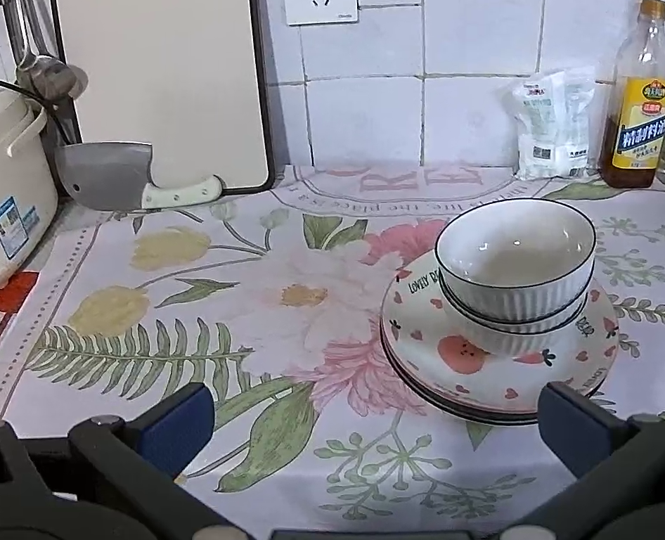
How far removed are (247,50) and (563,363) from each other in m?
0.472

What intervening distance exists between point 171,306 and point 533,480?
37.6cm

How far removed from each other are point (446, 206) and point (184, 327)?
13.05 inches

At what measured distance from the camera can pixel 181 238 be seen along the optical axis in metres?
0.611

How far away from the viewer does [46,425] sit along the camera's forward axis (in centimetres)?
41.2

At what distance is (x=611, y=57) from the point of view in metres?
0.578

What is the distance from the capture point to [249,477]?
14.58 inches

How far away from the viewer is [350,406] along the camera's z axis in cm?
41.3

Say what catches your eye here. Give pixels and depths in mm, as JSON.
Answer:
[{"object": "table", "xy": [223, 323], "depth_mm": 496}, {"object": "bowls", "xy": [515, 267], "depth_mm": 398}]

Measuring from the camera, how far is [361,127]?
2.204 feet

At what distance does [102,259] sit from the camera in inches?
23.30

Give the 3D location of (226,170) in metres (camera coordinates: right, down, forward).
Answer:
(-0.135, -0.126, 0.656)

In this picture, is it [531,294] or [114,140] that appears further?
[114,140]

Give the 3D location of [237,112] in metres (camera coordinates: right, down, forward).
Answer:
(-0.117, -0.190, 0.613)

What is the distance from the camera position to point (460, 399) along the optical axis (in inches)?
15.01

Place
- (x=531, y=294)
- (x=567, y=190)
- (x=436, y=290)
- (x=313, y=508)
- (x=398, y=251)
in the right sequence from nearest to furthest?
(x=531, y=294) → (x=313, y=508) → (x=436, y=290) → (x=398, y=251) → (x=567, y=190)

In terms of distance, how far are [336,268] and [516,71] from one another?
344 millimetres

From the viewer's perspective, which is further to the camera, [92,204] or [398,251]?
[92,204]
